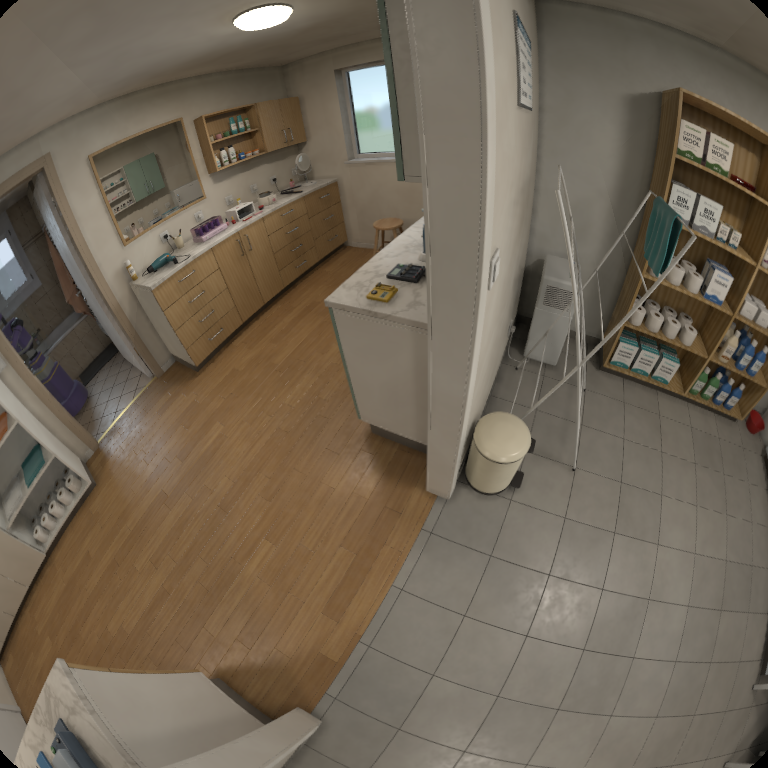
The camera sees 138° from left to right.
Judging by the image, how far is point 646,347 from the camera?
1.581 metres

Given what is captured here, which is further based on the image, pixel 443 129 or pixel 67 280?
pixel 67 280

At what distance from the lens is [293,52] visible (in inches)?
64.47

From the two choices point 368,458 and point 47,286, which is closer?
point 368,458

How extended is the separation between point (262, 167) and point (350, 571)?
134.28 inches

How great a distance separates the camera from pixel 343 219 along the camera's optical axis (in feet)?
10.598

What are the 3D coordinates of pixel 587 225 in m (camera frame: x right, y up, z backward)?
(1.240, 0.966, -1.507)

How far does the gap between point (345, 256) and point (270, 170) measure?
1276 mm

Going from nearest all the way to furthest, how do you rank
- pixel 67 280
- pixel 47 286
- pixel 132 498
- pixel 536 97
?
pixel 536 97 < pixel 132 498 < pixel 67 280 < pixel 47 286

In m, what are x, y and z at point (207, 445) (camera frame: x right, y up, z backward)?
(-1.128, -0.393, -1.806)

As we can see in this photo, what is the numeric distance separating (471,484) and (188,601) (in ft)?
5.191

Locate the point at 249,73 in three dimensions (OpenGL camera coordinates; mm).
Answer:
(-1265, 2920, -1793)

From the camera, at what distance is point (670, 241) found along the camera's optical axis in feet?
2.286

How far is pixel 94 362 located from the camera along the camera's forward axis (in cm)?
270.1

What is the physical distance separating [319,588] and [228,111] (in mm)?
3507

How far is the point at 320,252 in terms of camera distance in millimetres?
3099

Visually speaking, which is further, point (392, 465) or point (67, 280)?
point (67, 280)

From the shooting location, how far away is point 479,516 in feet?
4.522

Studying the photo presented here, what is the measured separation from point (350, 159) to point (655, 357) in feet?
10.533

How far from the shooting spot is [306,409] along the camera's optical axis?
1928 mm

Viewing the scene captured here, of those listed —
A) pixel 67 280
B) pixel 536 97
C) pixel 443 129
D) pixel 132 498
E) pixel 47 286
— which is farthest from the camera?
pixel 47 286

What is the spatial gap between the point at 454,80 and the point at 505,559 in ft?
5.272

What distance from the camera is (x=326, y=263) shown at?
128.25 inches
